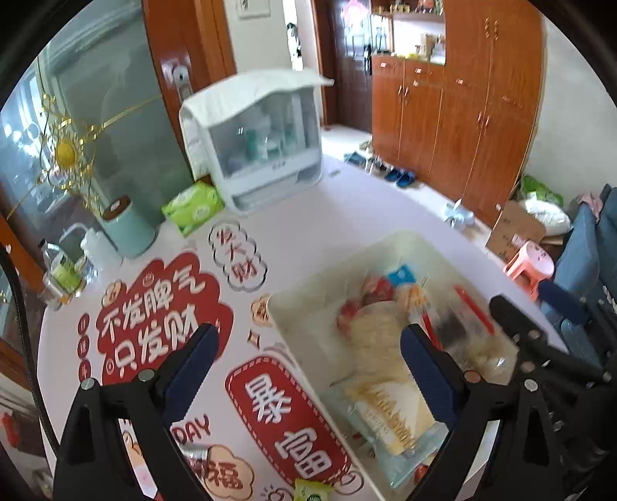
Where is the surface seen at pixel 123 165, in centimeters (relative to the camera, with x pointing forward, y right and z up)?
(42.1, -45.3, 23.6)

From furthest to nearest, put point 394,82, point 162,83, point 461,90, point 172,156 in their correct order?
point 394,82, point 461,90, point 172,156, point 162,83

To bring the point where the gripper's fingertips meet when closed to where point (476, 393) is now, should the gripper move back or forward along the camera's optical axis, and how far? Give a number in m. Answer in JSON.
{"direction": "back", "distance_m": 0.075}

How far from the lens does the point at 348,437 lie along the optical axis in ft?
0.719

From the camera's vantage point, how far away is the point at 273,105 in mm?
385

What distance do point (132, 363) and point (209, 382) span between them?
164 mm

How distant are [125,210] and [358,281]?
1.640 feet

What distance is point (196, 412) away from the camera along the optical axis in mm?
255

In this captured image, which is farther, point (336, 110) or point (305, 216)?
point (336, 110)

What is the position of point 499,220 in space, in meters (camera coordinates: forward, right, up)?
(1.060, 1.158, 0.245)

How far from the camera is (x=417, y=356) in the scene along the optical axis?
8.8 centimetres

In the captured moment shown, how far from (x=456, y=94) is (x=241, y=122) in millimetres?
1502

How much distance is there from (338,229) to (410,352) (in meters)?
0.373

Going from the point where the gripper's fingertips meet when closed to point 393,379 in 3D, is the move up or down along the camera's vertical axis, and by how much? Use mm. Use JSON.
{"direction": "down", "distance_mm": 93}

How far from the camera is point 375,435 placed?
17.2cm

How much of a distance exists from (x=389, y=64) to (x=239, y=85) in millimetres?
1683

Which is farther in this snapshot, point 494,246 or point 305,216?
point 494,246

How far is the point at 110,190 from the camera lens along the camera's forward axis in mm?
431

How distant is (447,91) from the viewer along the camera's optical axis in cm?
105.4

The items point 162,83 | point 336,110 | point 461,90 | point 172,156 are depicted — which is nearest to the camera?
point 162,83

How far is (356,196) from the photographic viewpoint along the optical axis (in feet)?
1.701

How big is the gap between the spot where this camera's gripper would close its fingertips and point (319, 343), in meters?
0.198

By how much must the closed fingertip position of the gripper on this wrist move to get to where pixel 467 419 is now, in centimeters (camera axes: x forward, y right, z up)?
(-8.4, 4.8, -1.2)

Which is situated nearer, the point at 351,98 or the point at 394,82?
the point at 394,82

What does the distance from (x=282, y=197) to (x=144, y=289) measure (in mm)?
369

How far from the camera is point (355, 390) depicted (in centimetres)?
22.2

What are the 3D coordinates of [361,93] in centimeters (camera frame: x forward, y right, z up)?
(219.0, 63.1, 194.2)
